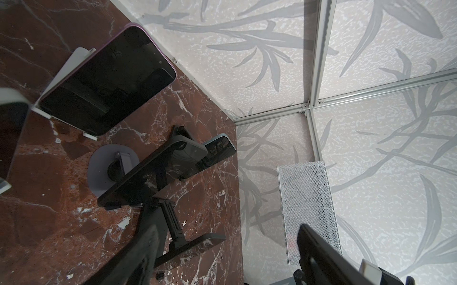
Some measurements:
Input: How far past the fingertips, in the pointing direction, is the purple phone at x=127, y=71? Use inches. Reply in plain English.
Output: The along-axis distance from the fingertips to the purple phone at x=127, y=71 works out to 5.6 inches.
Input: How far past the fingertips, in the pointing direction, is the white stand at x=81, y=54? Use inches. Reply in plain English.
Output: The along-axis distance from the fingertips to the white stand at x=81, y=54 works out to 8.2 inches.
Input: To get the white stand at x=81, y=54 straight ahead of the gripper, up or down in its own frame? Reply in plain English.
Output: In the gripper frame, pointing straight at the white stand at x=81, y=54 requires the gripper to move up.
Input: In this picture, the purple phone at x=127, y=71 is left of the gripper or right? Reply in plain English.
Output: With respect to the fingers, the purple phone at x=127, y=71 is located on the left.
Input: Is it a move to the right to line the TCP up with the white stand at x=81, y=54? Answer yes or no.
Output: No.
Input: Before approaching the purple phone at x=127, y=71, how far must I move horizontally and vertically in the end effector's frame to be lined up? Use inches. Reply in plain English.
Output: In gripper coordinates, pointing the fingers straight at the purple phone at x=127, y=71 calls for a shift of 4.5 inches to the left and 2.9 inches up.
